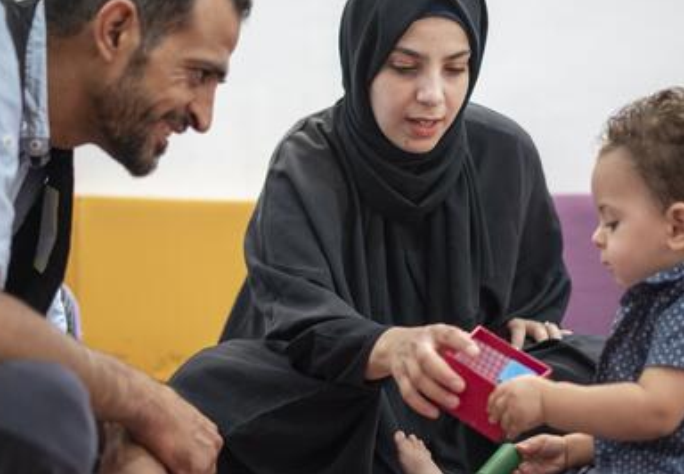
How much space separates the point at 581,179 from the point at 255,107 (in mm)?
920

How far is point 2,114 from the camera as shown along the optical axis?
129 centimetres

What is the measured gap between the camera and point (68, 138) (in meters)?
1.54

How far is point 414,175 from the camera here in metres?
2.21

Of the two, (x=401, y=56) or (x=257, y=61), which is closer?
(x=401, y=56)

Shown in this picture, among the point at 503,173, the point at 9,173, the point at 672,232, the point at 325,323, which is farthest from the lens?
the point at 503,173

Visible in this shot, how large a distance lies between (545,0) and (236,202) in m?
1.04

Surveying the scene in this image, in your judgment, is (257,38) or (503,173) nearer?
(503,173)

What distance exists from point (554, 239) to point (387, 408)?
530 millimetres

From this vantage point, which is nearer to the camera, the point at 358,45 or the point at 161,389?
the point at 161,389

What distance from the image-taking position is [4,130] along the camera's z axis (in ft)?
4.24

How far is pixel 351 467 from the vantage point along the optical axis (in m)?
2.05

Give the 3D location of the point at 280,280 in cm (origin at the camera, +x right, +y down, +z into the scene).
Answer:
(-10, 7, 208)

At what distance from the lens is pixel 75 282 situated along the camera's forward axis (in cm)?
316

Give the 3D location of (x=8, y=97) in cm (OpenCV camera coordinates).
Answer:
(-35, -15, 130)

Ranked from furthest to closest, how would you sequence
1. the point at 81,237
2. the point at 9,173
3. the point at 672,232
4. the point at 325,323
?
the point at 81,237
the point at 325,323
the point at 672,232
the point at 9,173

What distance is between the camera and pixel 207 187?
3.43m

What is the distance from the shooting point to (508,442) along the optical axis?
1854 mm

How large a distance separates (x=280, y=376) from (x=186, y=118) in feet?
2.15

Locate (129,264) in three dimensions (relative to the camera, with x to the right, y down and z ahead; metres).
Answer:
(-0.54, 0.07, 3.16)

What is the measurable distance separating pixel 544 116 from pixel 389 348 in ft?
5.87

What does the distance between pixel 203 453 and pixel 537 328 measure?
0.93 metres

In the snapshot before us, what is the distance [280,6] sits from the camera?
3.46 m
